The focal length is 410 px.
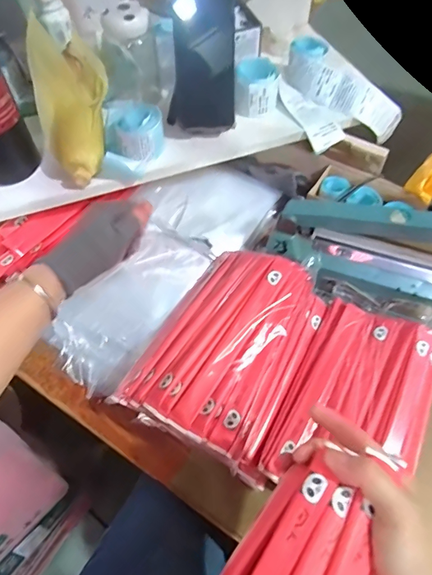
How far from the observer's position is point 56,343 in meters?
0.55

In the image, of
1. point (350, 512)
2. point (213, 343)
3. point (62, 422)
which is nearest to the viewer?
point (350, 512)

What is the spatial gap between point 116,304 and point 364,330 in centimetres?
31.9

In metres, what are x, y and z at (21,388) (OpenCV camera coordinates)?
(-0.432, 0.225, 0.904)

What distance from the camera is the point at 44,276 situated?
1.290 ft

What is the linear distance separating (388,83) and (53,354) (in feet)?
4.61

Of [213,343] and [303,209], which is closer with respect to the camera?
[213,343]

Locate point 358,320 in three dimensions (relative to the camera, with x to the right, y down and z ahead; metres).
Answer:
(0.180, 0.042, 0.515)

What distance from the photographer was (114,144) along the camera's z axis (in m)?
0.55

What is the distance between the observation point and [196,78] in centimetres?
57.0

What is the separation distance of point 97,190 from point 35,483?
1.482 feet

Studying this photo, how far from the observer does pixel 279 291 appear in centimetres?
48.3

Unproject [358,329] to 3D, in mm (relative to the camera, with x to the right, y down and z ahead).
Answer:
(178, 53, 507)

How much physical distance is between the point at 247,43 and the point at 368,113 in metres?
0.20

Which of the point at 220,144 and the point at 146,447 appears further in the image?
the point at 220,144

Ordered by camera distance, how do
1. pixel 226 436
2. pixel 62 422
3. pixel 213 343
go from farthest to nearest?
pixel 62 422 > pixel 213 343 > pixel 226 436

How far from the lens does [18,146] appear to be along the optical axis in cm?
54.7

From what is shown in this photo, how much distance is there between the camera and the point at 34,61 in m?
0.51

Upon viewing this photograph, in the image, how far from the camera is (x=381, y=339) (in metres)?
0.50

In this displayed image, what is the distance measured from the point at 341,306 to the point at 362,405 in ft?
0.43

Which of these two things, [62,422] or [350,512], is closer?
[350,512]

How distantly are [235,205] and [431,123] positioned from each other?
0.83 m

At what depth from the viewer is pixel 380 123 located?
612 millimetres
